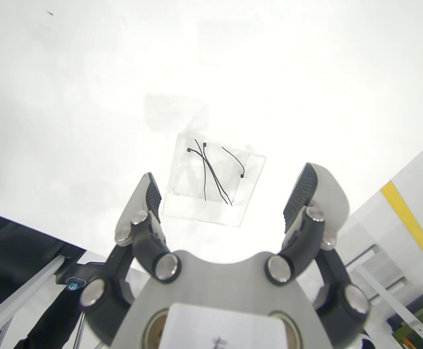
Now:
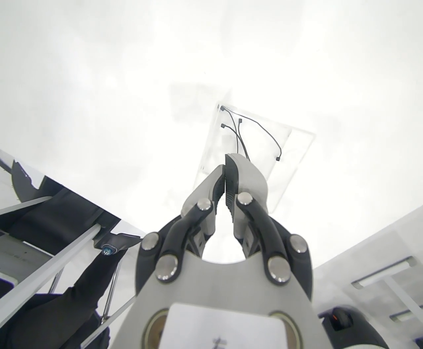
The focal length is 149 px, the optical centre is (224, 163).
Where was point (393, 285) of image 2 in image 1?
[364, 273]
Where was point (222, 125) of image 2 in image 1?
[188, 149]
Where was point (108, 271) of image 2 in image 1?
[75, 310]
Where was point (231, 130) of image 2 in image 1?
[197, 154]
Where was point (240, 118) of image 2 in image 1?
[204, 142]
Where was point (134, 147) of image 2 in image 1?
[99, 175]
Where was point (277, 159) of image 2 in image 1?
[242, 176]
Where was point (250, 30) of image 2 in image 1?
[206, 70]
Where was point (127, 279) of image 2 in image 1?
hidden
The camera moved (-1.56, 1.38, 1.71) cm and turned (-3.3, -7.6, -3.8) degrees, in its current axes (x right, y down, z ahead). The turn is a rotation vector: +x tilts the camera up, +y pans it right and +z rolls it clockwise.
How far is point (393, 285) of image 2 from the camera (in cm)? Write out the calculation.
Match in image 1: (364, 273)
Lens distortion: small
Without the rotation = (364, 273) rotated by (3.3, 7.6, 3.8) degrees = (390, 285)
Parallax in x = 390 − 393 = -3 px, too small to triangulate
Depth ≈ 118.2 cm
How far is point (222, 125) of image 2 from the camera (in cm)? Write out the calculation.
Match in image 1: (188, 149)
Lens distortion: small
Without the rotation = (188, 149) rotated by (3.3, 7.6, 3.8) degrees = (209, 139)
Parallax in y = 139 − 125 = 14 px
Pixels from centre = 139 − 163 = -24 px
Depth = (focal length × move down − pixels from centre × move ahead) / parallax = (149 × 1.38 − (-24) × 1.71) / 14 = (205.62 − (-41.04)) / 14 = 246.66 / 14 = 17.6 cm
